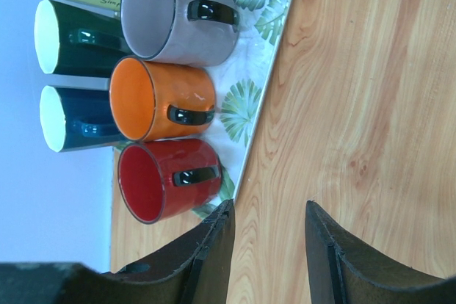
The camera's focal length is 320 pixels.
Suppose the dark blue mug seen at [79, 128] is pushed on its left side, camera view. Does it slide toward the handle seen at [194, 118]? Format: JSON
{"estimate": "yes"}
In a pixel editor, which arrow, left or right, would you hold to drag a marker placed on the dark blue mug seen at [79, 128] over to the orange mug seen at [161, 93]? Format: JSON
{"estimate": "right"}
